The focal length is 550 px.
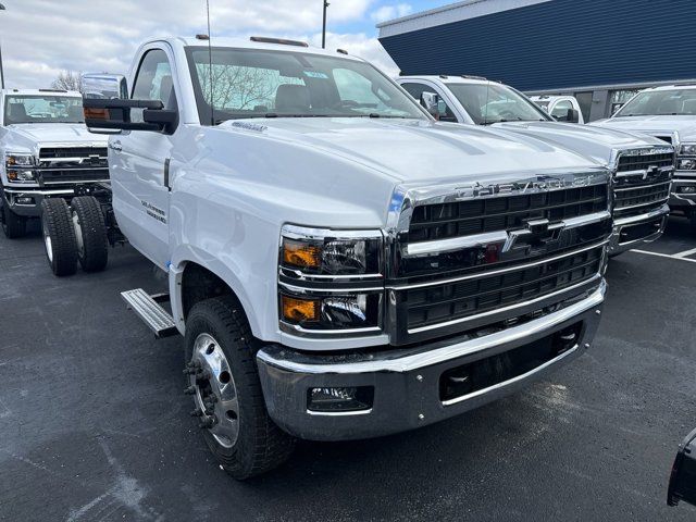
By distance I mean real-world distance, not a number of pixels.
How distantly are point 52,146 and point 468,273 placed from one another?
667cm

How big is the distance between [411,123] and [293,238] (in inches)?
67.9

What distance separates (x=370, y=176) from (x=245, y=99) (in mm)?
1555

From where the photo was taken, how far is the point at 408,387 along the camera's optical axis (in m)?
2.09

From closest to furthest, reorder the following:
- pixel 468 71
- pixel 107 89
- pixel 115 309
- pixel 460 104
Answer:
pixel 115 309 < pixel 460 104 < pixel 107 89 < pixel 468 71

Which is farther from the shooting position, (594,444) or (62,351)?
(62,351)

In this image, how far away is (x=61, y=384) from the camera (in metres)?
3.60

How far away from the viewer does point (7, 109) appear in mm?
8594

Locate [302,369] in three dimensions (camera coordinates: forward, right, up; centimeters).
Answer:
(204, -17, -40)

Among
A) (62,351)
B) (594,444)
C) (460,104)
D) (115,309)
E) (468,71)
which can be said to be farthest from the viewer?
(468,71)

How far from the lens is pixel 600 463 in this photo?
9.25 ft

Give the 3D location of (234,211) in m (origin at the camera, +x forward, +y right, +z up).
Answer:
(2.37, -0.49, 0.21)

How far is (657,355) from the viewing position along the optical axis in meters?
4.10

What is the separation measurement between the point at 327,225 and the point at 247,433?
102cm

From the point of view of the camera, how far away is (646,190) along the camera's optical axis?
548 cm

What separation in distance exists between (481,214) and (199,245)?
4.35ft

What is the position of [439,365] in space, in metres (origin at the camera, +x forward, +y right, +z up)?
(2.15, 0.36, -0.41)

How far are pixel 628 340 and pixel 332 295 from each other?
331cm

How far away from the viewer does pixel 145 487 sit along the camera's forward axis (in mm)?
2602

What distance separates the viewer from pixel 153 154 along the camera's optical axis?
3.56 meters

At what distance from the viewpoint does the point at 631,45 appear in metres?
23.1

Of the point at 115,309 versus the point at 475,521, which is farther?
the point at 115,309
